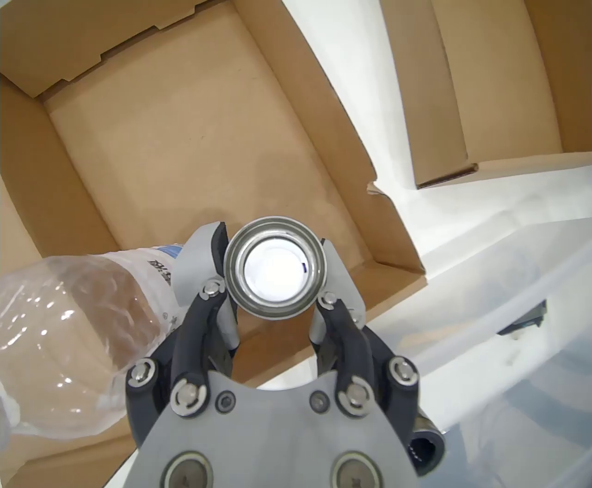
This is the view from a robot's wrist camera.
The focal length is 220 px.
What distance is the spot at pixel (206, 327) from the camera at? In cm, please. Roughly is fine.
Depth: 8 centimeters.

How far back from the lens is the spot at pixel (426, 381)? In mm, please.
Close to 225 millimeters.

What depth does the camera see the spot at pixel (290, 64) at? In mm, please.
Somewhere near 164 millimeters.

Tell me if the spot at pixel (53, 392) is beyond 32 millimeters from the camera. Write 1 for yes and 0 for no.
1

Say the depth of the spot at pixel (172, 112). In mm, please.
Somewhere near 194 millimeters.

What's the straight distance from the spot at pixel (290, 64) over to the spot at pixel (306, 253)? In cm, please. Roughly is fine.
Estimated: 15 centimeters.

